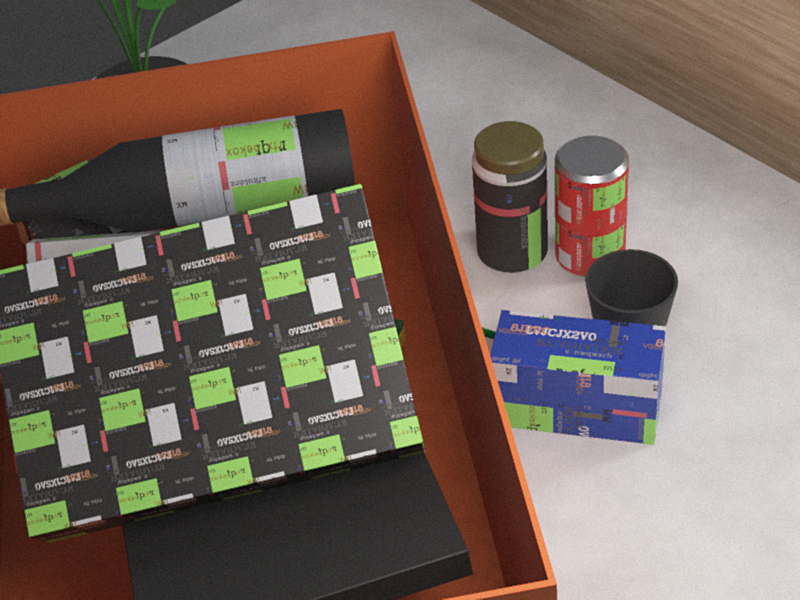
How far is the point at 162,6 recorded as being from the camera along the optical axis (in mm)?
1408

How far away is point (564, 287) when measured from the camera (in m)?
1.413

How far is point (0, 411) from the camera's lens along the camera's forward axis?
1331 mm

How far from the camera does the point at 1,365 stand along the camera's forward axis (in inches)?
42.62

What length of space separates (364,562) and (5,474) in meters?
0.418

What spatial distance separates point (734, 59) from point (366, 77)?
1.370 ft

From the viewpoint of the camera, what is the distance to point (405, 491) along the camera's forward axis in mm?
1073

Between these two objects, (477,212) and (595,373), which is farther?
(477,212)

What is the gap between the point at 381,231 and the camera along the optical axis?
4.867ft

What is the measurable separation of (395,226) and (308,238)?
1.311 feet

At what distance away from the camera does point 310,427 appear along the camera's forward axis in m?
1.060

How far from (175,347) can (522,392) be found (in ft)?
1.049

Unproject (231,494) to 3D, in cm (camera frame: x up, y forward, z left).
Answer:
(-13.8, 108.2, 12.0)

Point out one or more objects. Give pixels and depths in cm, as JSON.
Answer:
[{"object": "cup", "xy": [631, 287], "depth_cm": 135.1}, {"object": "jar", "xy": [510, 196], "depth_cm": 135.8}]

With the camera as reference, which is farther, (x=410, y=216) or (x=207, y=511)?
(x=410, y=216)

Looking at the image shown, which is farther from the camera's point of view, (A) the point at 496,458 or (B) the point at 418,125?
(B) the point at 418,125

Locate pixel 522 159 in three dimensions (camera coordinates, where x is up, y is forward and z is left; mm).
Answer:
(123, 1337, -107)

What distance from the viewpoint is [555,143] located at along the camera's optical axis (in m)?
1.564
